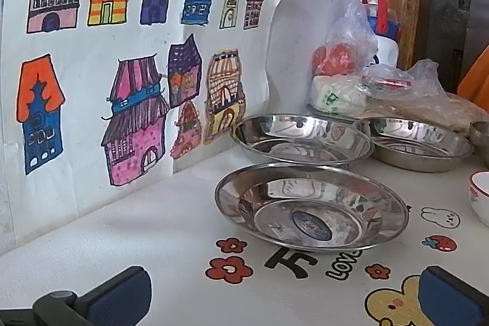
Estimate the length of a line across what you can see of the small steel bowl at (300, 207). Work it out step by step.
Physical span ≈ 16.6 cm
Opposite edges: (215, 198), (408, 218)
Span in the image = √((408 − 215)² + (218 − 198)²) = 194 px
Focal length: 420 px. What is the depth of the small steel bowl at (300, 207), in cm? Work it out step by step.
Distance from the camera = focal length × physical span ÷ span in the image = 420 × 16.6 ÷ 194 = 35.9 cm
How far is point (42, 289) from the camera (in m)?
0.23
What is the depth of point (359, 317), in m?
0.25
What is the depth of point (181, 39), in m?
0.37
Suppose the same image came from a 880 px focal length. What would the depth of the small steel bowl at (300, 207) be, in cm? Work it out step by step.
Distance from the camera = focal length × physical span ÷ span in the image = 880 × 16.6 ÷ 194 = 75.3 cm
